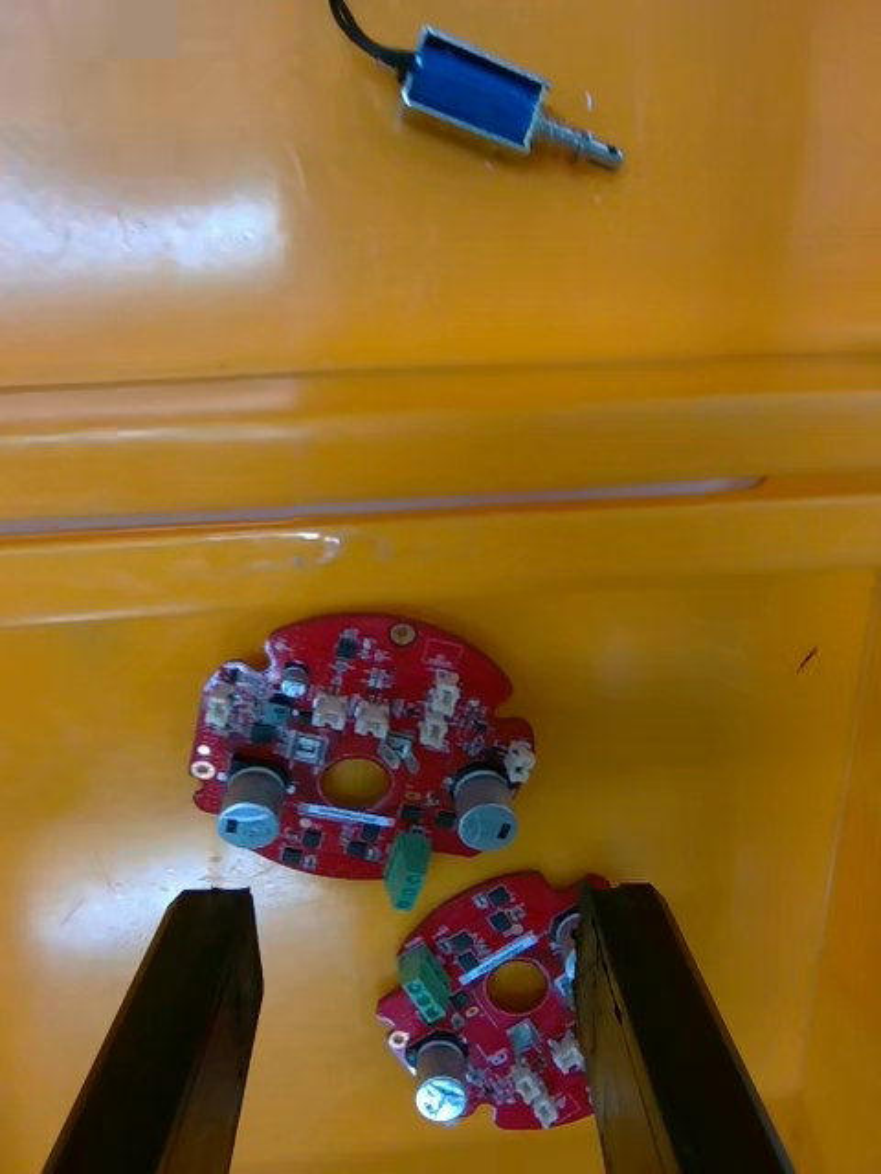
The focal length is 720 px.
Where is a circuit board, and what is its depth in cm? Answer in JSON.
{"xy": [423, 707], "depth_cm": 19.4}
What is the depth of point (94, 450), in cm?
11.8
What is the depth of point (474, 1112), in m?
0.234
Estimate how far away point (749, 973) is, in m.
0.247
